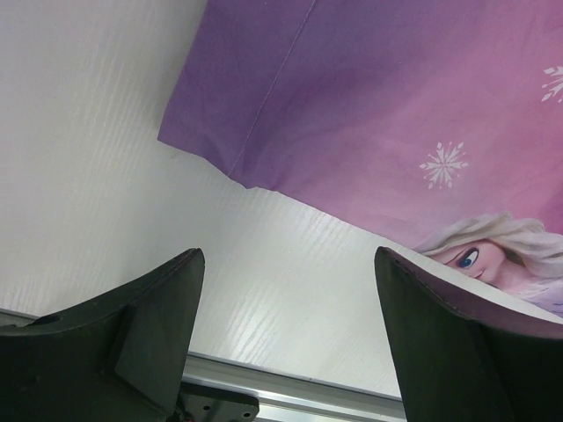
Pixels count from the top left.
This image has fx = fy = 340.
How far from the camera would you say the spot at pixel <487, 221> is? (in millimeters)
256 millimeters.
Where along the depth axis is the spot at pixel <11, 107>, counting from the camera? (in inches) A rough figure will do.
7 inches.
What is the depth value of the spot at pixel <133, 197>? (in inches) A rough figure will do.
8 inches.
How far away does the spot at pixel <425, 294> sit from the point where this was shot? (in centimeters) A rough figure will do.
9 centimeters.
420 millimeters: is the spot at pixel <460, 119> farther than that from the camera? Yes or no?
No.
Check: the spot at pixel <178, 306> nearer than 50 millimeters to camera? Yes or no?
No.
